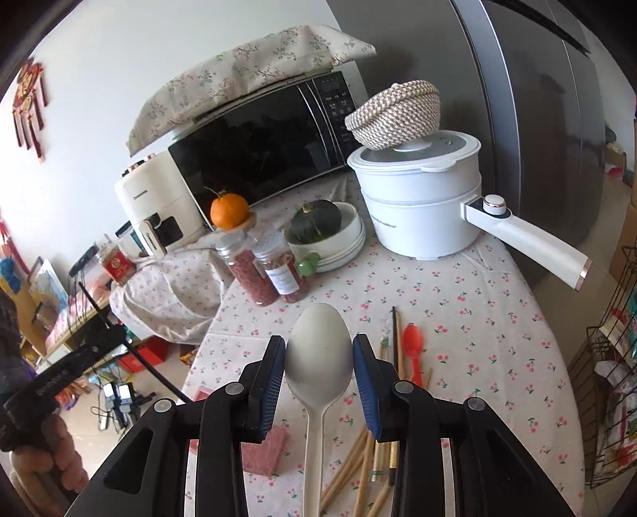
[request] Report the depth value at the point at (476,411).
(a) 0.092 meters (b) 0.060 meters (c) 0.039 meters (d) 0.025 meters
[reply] b
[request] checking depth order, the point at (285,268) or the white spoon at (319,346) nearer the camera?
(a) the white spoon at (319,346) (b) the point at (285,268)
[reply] a
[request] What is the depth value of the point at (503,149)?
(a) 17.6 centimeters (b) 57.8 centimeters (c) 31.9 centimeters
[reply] c
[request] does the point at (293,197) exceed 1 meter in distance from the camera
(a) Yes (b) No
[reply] b
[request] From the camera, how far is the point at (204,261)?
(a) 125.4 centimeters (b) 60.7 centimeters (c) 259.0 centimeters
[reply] b
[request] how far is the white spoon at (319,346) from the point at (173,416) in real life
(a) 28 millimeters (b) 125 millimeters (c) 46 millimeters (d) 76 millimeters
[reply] d
